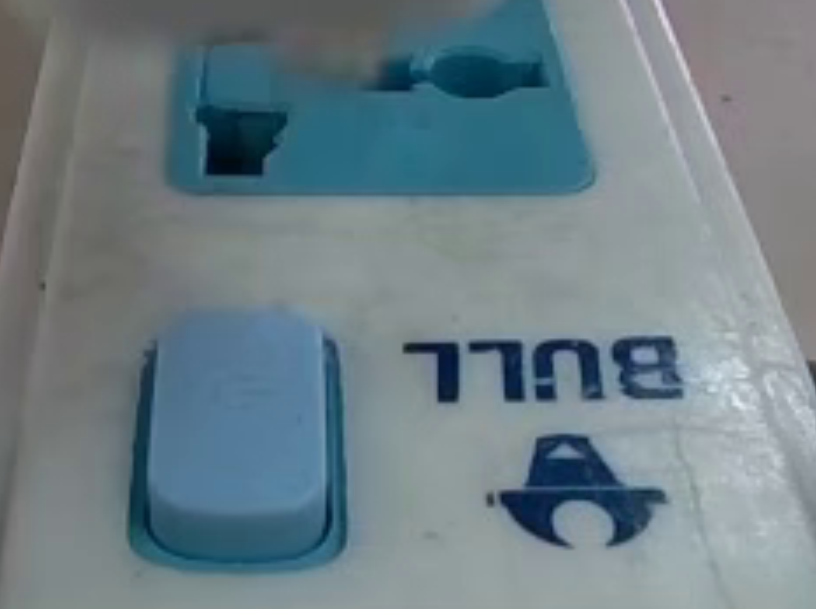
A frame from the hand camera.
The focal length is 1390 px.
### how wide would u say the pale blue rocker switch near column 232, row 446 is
approx. 12 millimetres

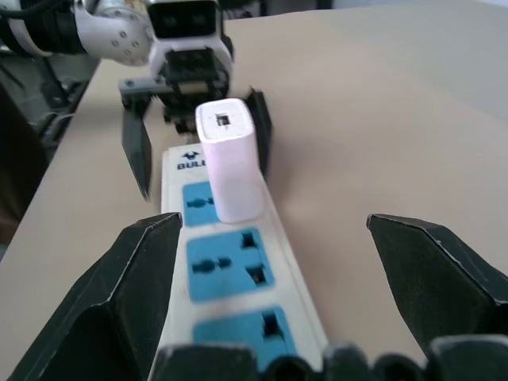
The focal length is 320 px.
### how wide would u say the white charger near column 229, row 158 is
approx. 25 millimetres

